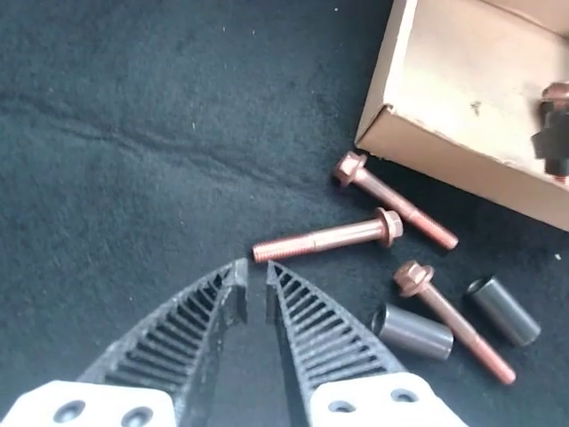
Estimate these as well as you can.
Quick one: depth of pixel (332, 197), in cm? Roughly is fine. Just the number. 20
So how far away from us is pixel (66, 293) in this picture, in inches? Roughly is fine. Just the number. 6
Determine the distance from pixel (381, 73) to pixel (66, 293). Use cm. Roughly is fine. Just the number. 17
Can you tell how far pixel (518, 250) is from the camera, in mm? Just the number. 210
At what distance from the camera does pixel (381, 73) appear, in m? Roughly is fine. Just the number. 0.20
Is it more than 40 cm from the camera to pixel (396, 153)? No.
